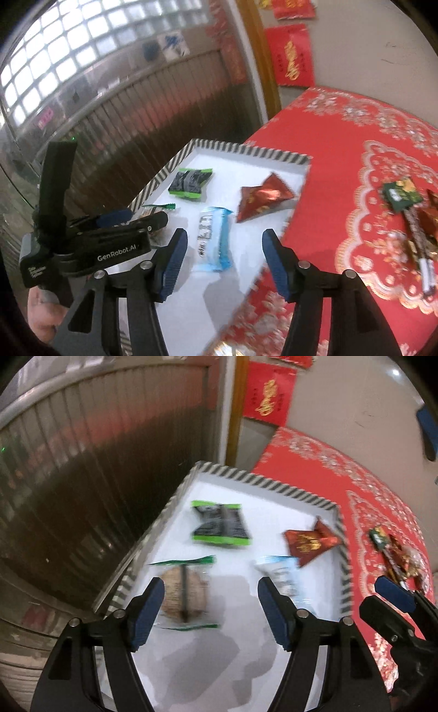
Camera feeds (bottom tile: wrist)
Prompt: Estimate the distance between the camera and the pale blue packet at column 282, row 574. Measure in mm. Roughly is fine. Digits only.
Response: 153

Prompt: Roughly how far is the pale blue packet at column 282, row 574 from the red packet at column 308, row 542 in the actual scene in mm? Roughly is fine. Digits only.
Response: 59

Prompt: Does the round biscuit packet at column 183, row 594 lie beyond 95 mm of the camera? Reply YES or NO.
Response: YES

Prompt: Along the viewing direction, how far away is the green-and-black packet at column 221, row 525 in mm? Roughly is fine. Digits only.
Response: 174

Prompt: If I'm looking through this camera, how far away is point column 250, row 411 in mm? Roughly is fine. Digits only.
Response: 528

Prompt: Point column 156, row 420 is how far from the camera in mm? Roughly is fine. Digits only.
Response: 282

